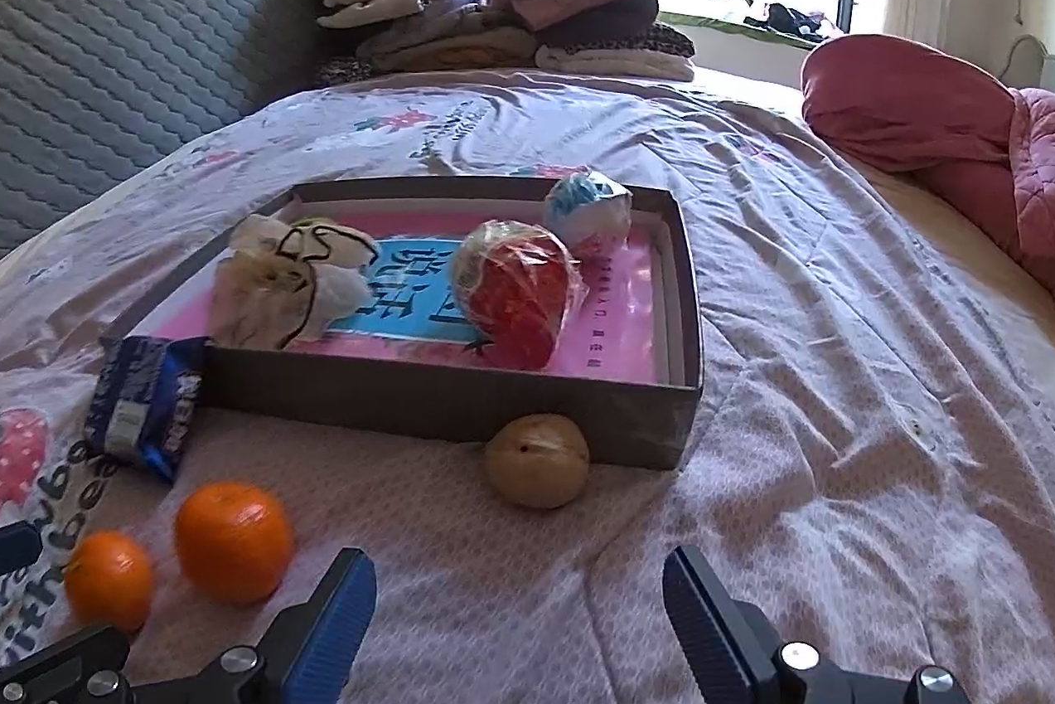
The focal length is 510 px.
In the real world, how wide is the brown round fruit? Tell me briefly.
Best guess: 0.036 meters.
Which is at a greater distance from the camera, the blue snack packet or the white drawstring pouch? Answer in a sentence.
The white drawstring pouch, it's more distant.
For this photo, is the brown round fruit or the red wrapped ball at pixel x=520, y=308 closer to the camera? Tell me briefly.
The brown round fruit, it seems.
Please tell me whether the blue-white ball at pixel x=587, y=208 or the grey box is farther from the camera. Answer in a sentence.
The blue-white ball is the farther one.
